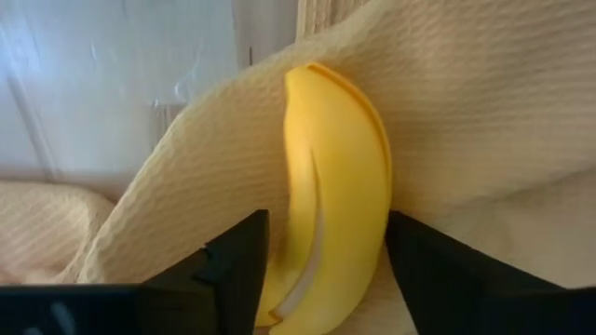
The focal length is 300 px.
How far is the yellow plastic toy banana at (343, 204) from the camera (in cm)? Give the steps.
True size: about 3.3 cm
Edges: (289, 198), (388, 210)
Apparent size = sqrt((388 - 289)^2 + (210 - 198)^2) = 100 px
Distance from the camera = focal length * true size / apparent size = 300 * 3.3 / 100 = 9.9 cm
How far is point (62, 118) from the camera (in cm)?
13.5
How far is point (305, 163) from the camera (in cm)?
9.2
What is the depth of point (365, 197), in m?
0.096
